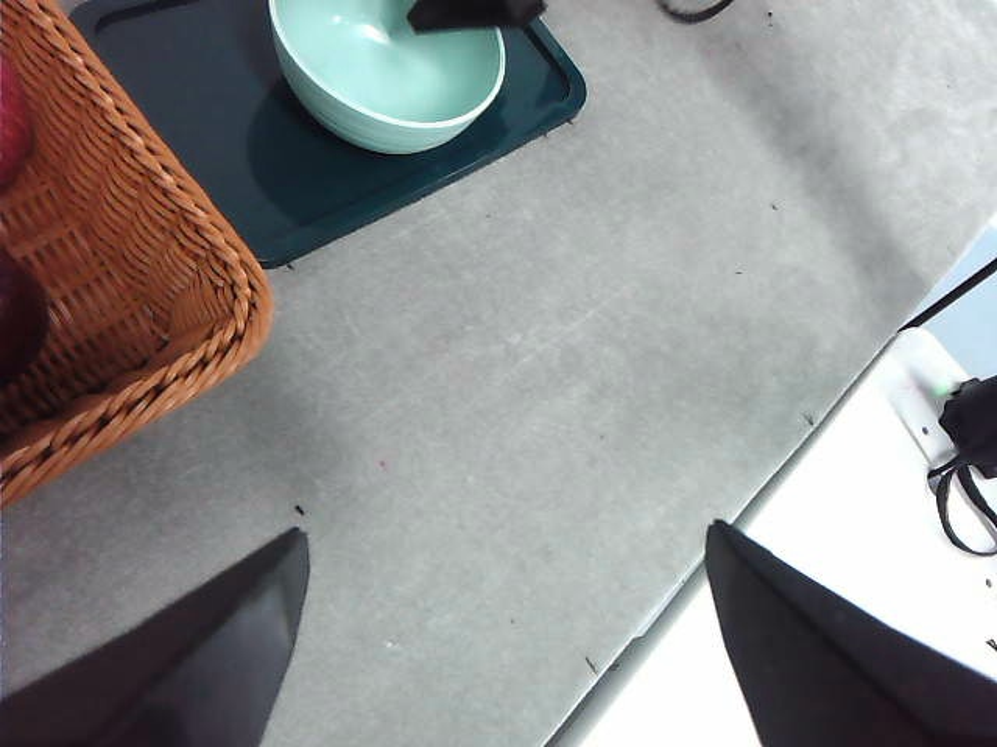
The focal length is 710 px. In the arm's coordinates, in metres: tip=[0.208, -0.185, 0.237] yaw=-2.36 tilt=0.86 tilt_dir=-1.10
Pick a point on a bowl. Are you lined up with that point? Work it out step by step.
Bowl: at (396, 89)
Where the gripper would land, going straight down: (347, 645)
Gap right in the picture: about -0.005 m, ignoring height (the point only appears right of the landing spot because of the viewpoint)
Gap up in the picture: about 0.299 m
Picture right, in the arm's axes = (cos(yaw), sin(yaw)) = (cos(-2.36), sin(-2.36)) = (-0.710, -0.704)
Picture up, in the arm's axes = (-sin(yaw), cos(yaw)) = (0.704, -0.710)
Move = gap right * picture right + gap up * picture up = -0.005 * (-0.710, -0.704) + 0.299 * (0.704, -0.710) = (0.214, -0.209) m
New position = tip + move = (0.208, -0.185) + (0.214, -0.209) = (0.422, -0.394) m
Distance to move = sqrt(0.214^2 + (-0.209)^2) = 0.299 m
Lined up (within 0.02 m)? 0.299 >= 0.02, so no
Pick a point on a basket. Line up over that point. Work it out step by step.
Basket: at (161, 307)
Where the gripper would land, going straight down: (347, 645)
Gap right in the picture: about -0.097 m
Gap up in the picture: about 0.134 m
Picture right, in the arm's axes = (cos(yaw), sin(yaw)) = (cos(-2.36), sin(-2.36)) = (-0.710, -0.704)
Picture up, in the arm's axes = (-sin(yaw), cos(yaw)) = (0.704, -0.710)
Move = gap right * picture right + gap up * picture up = -0.097 * (-0.710, -0.704) + 0.134 * (0.704, -0.710) = (0.163, -0.027) m
New position = tip + move = (0.208, -0.185) + (0.163, -0.027) = (0.371, -0.212) m
Distance to move = sqrt(0.163^2 + (-0.027)^2) = 0.165 m
Lined up before the move (within 0.02 m)? 0.165 >= 0.02, so no
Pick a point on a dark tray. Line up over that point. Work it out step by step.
Dark tray: at (195, 61)
Where the gripper would land, going straight down: (347, 645)
Gap right in the picture: about -0.109 m
Gap up in the picture: about 0.283 m
Picture right, in the arm's axes = (cos(yaw), sin(yaw)) = (cos(-2.36), sin(-2.36)) = (-0.710, -0.704)
Picture up, in the arm's axes = (-sin(yaw), cos(yaw)) = (0.704, -0.710)
Move = gap right * picture right + gap up * picture up = -0.109 * (-0.710, -0.704) + 0.283 * (0.704, -0.710) = (0.277, -0.124) m
New position = tip + move = (0.208, -0.185) + (0.277, -0.124) = (0.485, -0.309) m
Distance to move = sqrt(0.277^2 + (-0.124)^2) = 0.303 m
Lined up before the move (within 0.02 m)? 0.303 >= 0.02, so no
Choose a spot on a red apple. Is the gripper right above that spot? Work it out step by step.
Red apple: at (16, 117)
Where the gripper would land, going straight down: (347, 645)
Gap right in the picture: about -0.153 m
Gap up in the picture: about 0.180 m
Picture right, in the arm's axes = (cos(yaw), sin(yaw)) = (cos(-2.36), sin(-2.36)) = (-0.710, -0.704)
Picture up, in the arm's axes = (-sin(yaw), cos(yaw)) = (0.704, -0.710)
Move = gap right * picture right + gap up * picture up = -0.153 * (-0.710, -0.704) + 0.180 * (0.704, -0.710) = (0.235, -0.020) m
New position = tip + move = (0.208, -0.185) + (0.235, -0.020) = (0.443, -0.205) m
Distance to move = sqrt(0.235^2 + (-0.020)^2) = 0.236 m
Lined up (within 0.02 m)? 0.236 >= 0.02, so no
